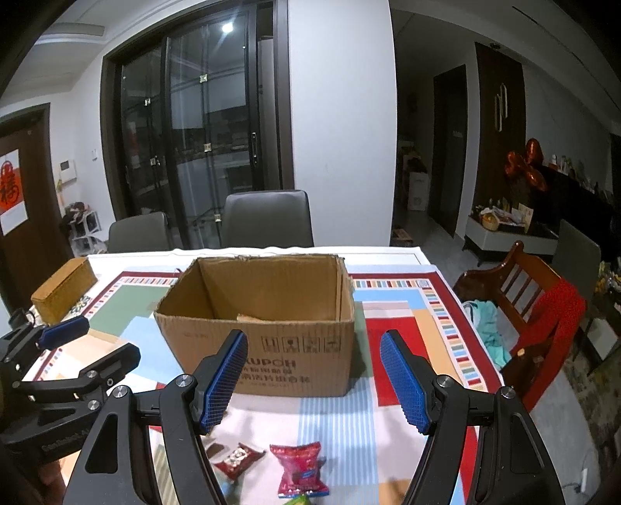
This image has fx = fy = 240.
The larger red packet at x=301, y=470 nearer to the lens than pixel x=108, y=251? Write 1 for yes and 0 for no.
1

How far is pixel x=108, y=251 to the larger red packet at x=301, y=470?
1188 millimeters.

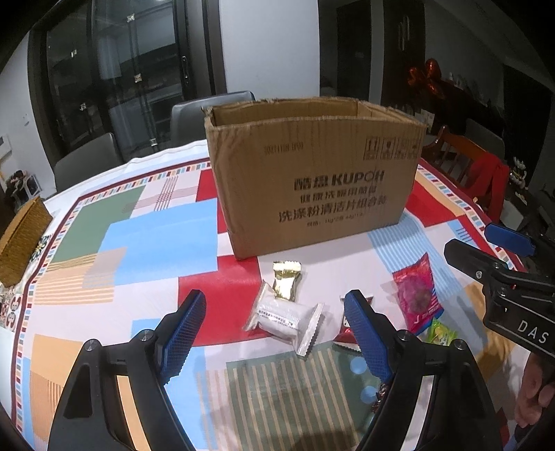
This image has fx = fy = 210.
The gold packet at x=286, y=284 nearer to the lens than the white packet at x=286, y=321? Write 1 for yes and 0 for no.
0

How far is the white packet at x=286, y=321 to the gold packet at x=286, y=284?
49 millimeters.

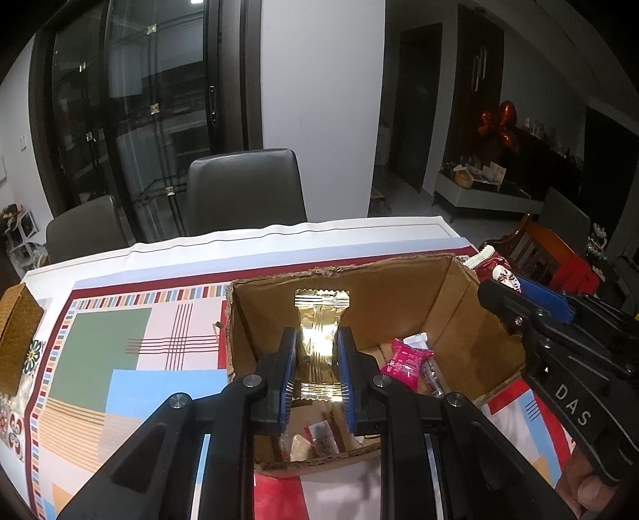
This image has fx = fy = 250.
The patterned tablecloth at x=120, y=360 nearer to the lens than the gold-wrapped snack at x=320, y=324? Write 1 for yes and 0 for no.
0

How far is the pink packet at x=407, y=360 to pixel x=229, y=209?
688 millimeters.

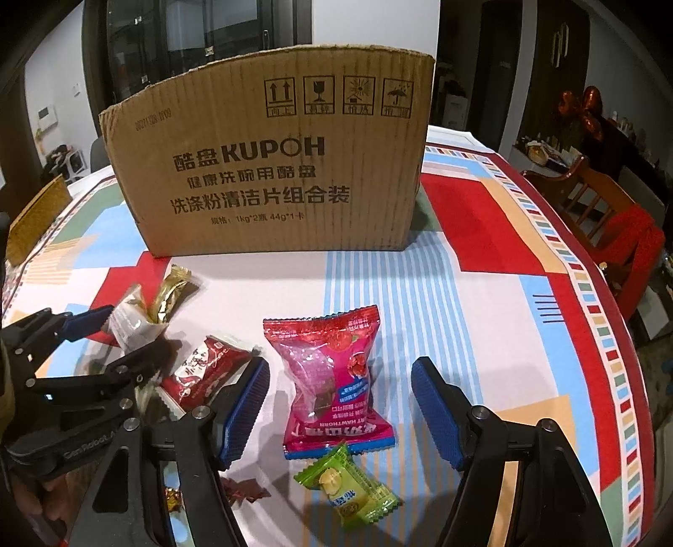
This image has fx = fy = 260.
The patterned tablecloth at x=484, y=261 nearer to the lens than the red hawthorn packet at x=332, y=379? Write 1 for yes and 0 for no.
0

How far is the patterned tablecloth at x=484, y=261 to the cardboard box at x=274, y=168?
186 millimeters.

